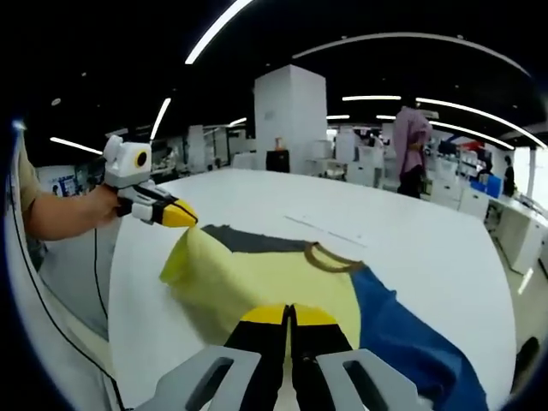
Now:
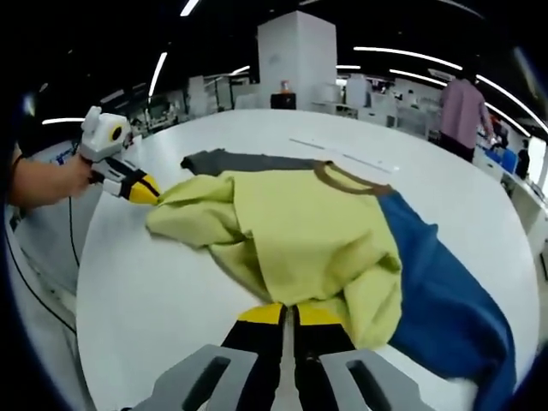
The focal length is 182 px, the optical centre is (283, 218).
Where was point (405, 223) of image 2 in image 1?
[369, 291]
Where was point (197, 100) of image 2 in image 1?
[196, 149]
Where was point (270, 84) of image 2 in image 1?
[265, 141]
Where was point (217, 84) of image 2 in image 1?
[215, 134]
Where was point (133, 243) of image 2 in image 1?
[165, 306]
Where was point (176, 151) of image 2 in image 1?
hidden
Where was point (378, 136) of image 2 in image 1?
[362, 202]
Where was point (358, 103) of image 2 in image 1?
[347, 157]
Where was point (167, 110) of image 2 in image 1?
[167, 156]
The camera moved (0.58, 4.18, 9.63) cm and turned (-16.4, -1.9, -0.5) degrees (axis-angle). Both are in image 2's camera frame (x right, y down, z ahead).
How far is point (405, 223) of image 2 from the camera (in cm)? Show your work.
Match in image 1: (369, 291)
Lens distortion: too large to triangulate
Estimated depth ≈ 18.4 cm
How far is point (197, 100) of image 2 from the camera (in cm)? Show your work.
Match in image 1: (196, 149)
Lens distortion: too large to triangulate
Estimated depth ≈ 431.1 cm
